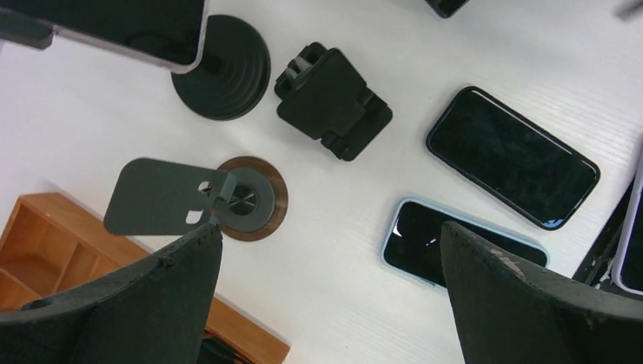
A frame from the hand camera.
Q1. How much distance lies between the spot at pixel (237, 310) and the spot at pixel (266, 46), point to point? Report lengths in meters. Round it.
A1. ~0.29 m

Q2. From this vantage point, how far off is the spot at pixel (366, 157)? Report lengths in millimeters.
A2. ~387 mm

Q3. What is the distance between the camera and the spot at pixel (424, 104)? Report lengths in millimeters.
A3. ~370 mm

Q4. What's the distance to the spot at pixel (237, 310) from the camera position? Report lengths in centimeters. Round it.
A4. ~43 cm

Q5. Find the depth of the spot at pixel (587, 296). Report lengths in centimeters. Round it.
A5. ~7 cm

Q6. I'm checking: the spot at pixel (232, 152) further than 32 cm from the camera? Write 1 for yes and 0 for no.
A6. 1

